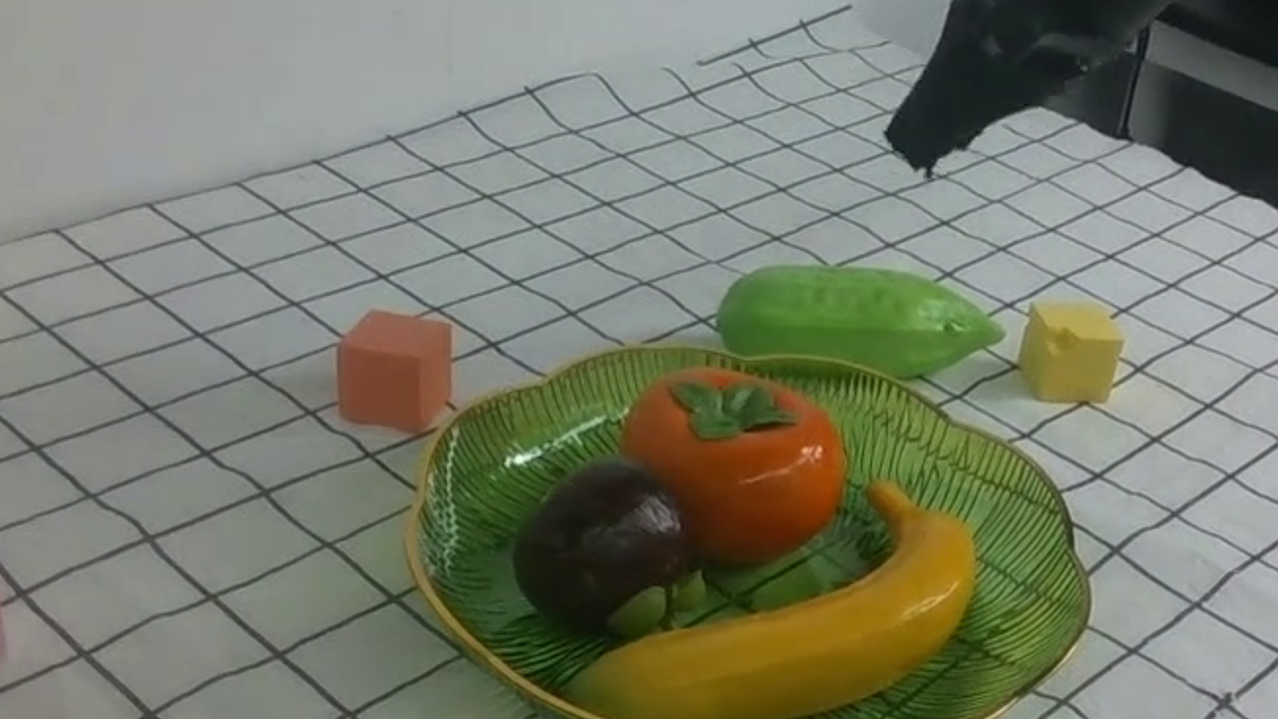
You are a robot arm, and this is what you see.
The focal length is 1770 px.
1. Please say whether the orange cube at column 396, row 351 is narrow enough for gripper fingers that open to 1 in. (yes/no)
no
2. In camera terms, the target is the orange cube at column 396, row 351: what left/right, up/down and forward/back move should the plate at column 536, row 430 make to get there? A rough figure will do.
left by 2 in, then up by 1 in, then forward by 0 in
